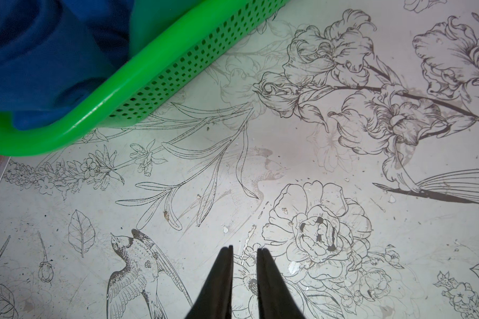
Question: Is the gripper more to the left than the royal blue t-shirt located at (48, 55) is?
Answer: no

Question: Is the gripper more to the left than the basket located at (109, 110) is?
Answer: no

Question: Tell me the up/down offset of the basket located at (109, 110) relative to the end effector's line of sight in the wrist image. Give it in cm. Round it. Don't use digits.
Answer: up by six centimetres

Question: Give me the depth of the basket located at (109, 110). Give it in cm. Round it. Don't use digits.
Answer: eleven centimetres

